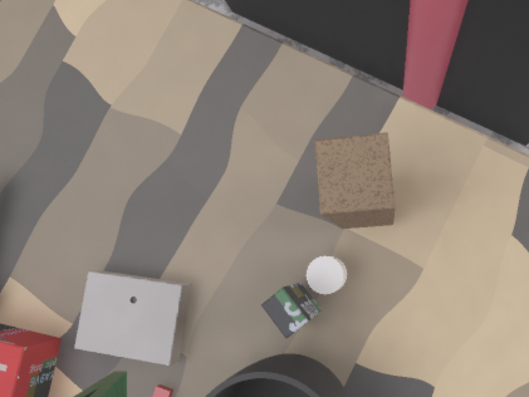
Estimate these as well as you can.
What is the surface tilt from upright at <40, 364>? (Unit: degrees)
0°
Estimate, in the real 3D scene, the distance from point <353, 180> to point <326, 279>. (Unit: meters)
0.096 m
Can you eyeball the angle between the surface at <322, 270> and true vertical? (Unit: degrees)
90°
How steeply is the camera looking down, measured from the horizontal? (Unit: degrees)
75°
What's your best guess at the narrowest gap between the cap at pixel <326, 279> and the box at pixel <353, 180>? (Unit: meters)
0.018 m
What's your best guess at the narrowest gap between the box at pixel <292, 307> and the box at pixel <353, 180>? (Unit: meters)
0.041 m
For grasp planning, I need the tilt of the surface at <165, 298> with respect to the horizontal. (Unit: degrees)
0°
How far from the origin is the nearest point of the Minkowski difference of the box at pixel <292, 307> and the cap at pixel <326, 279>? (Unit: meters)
0.006 m
